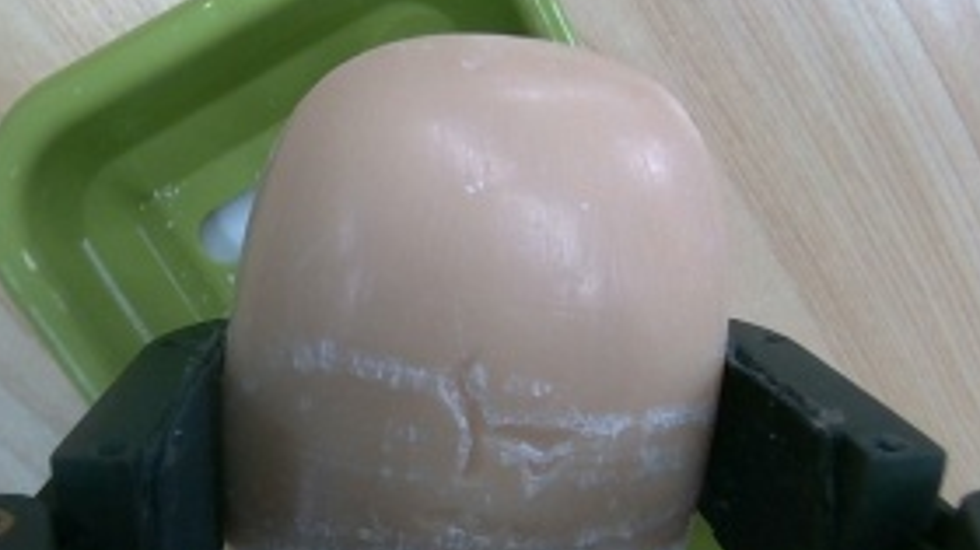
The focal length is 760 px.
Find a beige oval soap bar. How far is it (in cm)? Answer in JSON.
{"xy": [474, 366], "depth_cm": 7.3}
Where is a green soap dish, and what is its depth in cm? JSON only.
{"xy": [127, 148], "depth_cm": 12.7}
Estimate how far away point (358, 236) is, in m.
0.073
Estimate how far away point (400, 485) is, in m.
0.076
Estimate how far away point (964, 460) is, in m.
0.189
